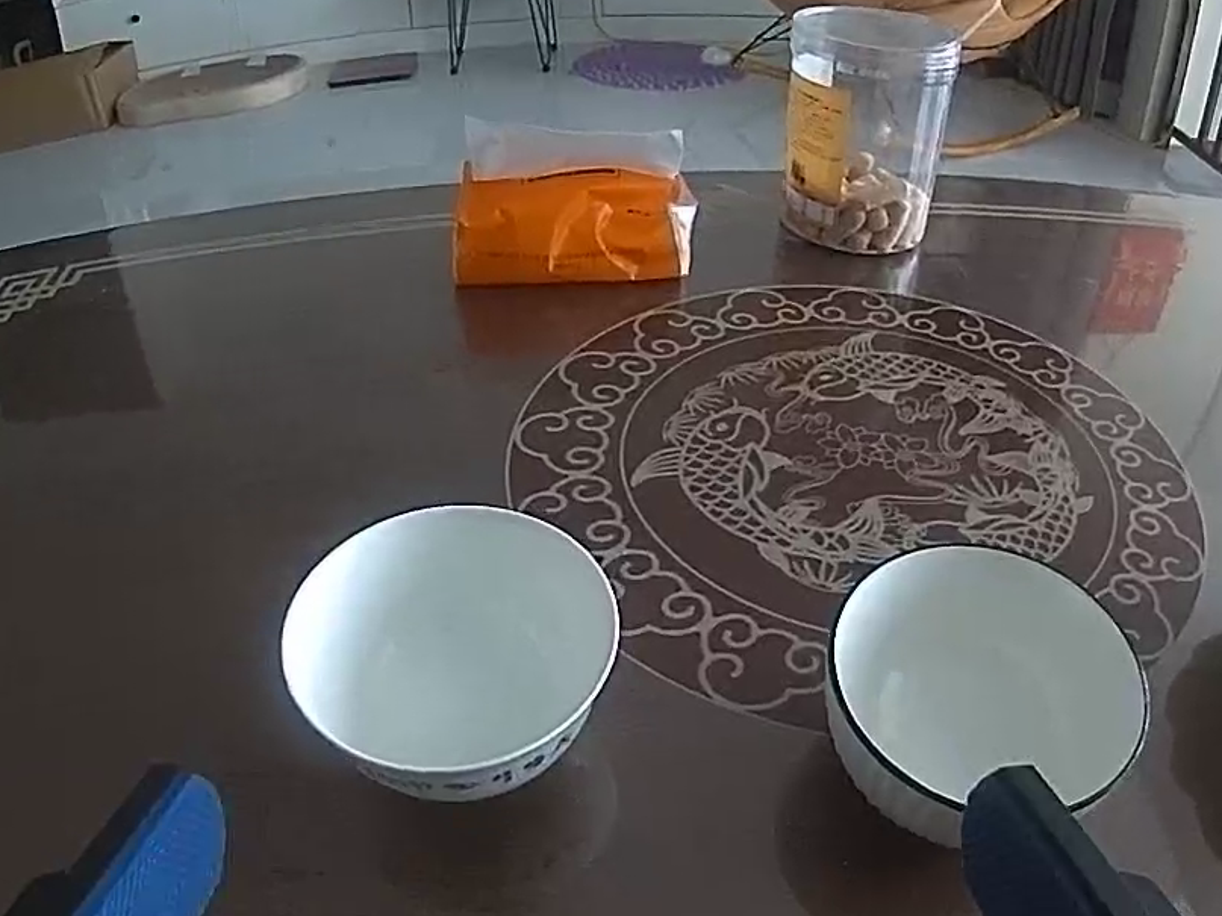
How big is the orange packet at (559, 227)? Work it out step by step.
Real span ≈ 14.4 cm
Opposite edges: (455, 225), (691, 230)
Apparent span = √((691 - 455)² + (230 - 225)²) = 236 px
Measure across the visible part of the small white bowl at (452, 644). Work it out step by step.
Real span ≈ 10.9 cm
Opposite edges: (309, 573), (586, 716)
Apparent span = √((586 - 309)² + (716 - 573)²) = 312 px
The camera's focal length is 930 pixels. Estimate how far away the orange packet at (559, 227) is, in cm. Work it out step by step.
Depth = focal length × real span / apparent span = 930 × 14.4 / 236 = 56.7 cm
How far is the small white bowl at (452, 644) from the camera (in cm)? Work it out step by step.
Depth = focal length × real span / apparent span = 930 × 10.9 / 312 = 32.5 cm
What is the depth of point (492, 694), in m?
0.326
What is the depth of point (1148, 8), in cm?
200.0
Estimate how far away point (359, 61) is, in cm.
254.6
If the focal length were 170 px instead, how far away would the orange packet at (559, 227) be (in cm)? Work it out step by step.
Depth = focal length × real span / apparent span = 170 × 14.4 / 236 = 10.4 cm
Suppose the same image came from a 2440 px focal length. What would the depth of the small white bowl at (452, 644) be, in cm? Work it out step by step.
Depth = focal length × real span / apparent span = 2440 × 10.9 / 312 = 85.2 cm
